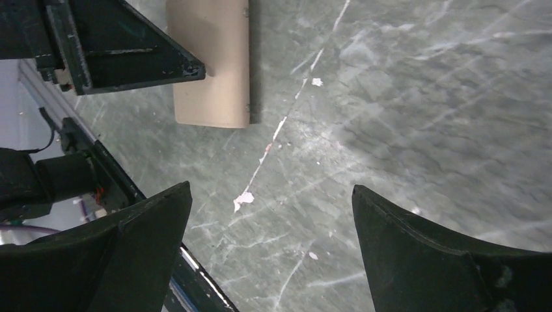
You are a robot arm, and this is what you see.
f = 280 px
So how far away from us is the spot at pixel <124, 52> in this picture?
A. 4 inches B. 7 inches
B
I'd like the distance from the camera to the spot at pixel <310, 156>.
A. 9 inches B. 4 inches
A
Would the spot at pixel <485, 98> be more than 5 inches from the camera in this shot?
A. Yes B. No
A
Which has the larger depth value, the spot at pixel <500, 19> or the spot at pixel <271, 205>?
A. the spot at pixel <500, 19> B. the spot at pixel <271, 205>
B
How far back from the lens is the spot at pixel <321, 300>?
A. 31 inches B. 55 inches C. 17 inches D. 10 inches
D
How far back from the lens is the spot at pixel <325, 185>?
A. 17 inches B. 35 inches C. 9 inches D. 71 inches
C
